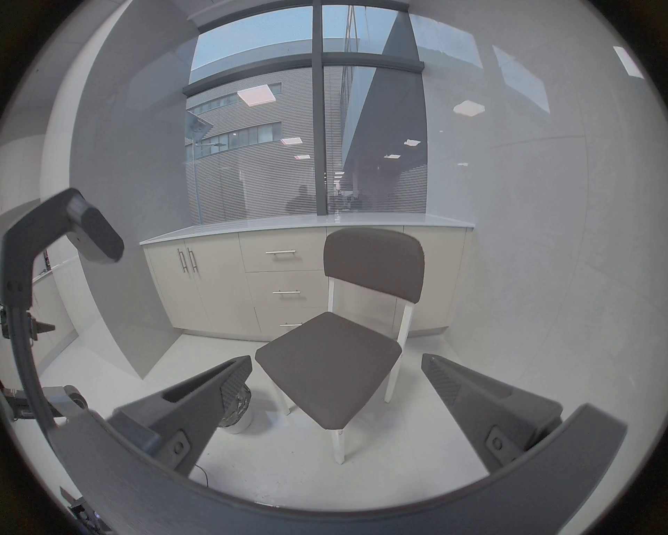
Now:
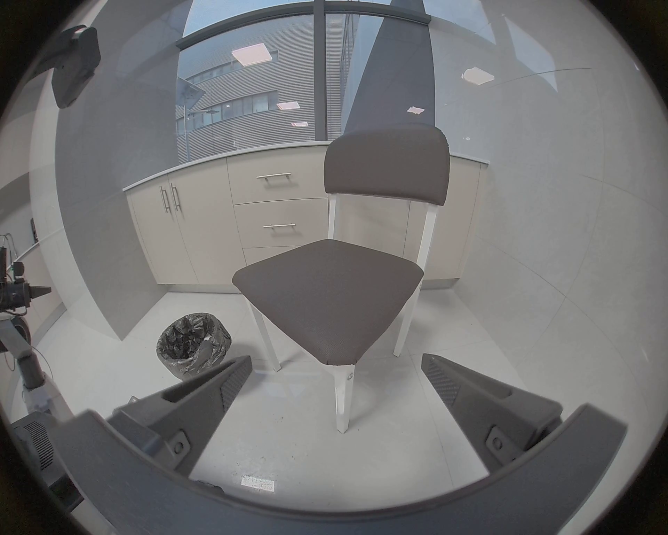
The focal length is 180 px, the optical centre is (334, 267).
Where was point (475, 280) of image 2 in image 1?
[461, 329]
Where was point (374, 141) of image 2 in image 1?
[364, 243]
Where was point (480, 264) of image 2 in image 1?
[465, 317]
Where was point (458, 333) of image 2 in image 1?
hidden
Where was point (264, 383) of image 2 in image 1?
[277, 424]
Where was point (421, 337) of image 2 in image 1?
[409, 383]
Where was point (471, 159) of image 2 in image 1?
[457, 225]
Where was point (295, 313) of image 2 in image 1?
[305, 394]
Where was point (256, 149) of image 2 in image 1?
[264, 227]
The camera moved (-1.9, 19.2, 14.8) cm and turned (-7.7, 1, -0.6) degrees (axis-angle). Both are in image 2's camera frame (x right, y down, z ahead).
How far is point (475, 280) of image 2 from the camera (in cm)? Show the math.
Match in image 1: (461, 329)
Lens distortion: too large to triangulate
Depth by eye ≈ 84.3 cm
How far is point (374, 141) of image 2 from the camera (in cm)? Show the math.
Match in image 1: (364, 243)
Lens distortion: too large to triangulate
Depth by eye ≈ 43.0 cm
